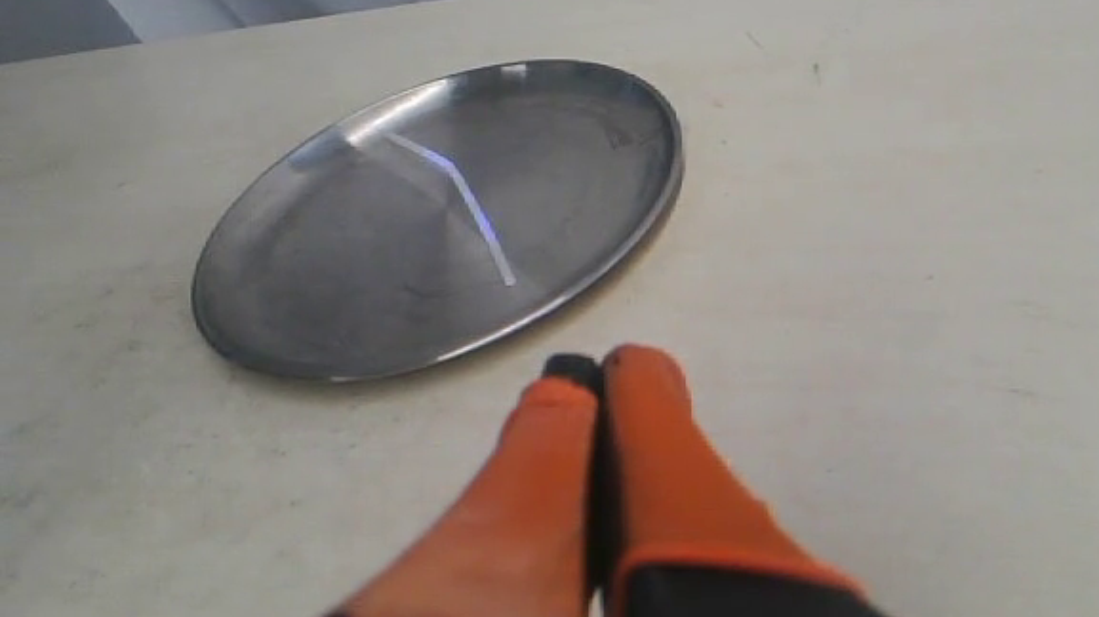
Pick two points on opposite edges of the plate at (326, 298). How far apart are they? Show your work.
Physical span ≈ 25.5 cm
Edges: (201, 329), (674, 114)
Span in pixels = √((674 - 201)² + (329 - 114)²) = 520 px
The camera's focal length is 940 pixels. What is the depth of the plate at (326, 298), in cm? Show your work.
Distance from the camera = focal length × physical span / span in pixels = 940 × 25.5 / 520 = 46.1 cm
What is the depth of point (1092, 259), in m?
0.349
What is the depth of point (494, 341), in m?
0.388
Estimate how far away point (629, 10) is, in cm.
63.7
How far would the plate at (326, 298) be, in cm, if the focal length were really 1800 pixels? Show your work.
Distance from the camera = focal length × physical span / span in pixels = 1800 × 25.5 / 520 = 88.3 cm
